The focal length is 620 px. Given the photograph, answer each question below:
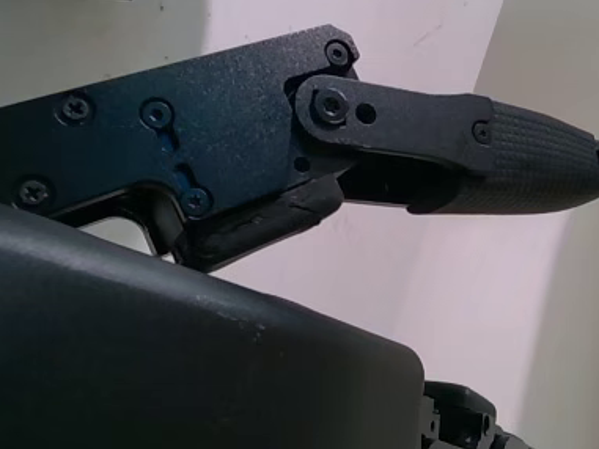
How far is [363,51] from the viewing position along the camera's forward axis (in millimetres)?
514

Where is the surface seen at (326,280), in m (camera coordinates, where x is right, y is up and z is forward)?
(0.024, -0.047, 0.531)

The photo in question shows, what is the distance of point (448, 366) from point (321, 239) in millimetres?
582

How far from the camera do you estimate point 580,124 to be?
1103 mm

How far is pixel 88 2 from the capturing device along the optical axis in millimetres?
271

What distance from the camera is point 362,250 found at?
0.59 m

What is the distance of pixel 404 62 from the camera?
23.61 inches

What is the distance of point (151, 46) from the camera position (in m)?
0.31

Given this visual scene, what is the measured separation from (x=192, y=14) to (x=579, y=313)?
2.766 ft

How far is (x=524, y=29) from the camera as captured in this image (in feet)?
4.16

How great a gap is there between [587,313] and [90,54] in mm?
895

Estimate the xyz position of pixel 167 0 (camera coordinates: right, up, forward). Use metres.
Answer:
(-0.065, 0.111, 0.310)

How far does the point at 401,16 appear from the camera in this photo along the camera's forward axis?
0.57 metres

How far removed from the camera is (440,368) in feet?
3.28

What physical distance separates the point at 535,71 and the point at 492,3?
0.40m

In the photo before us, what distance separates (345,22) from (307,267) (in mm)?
195

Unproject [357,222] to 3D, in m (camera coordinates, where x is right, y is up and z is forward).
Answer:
(0.054, 0.003, 0.566)
